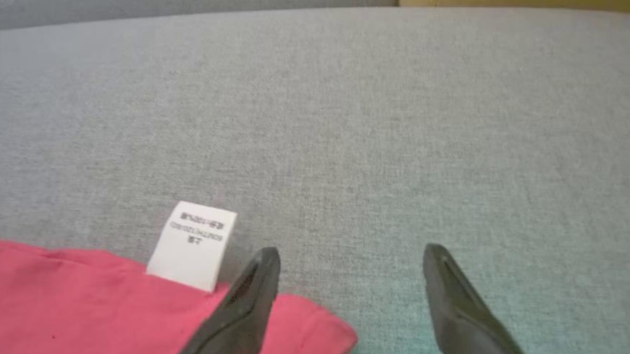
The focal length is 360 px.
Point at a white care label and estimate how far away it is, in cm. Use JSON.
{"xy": [192, 245], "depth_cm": 13.7}
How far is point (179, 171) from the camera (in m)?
0.174
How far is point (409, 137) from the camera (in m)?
0.182
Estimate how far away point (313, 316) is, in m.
0.129
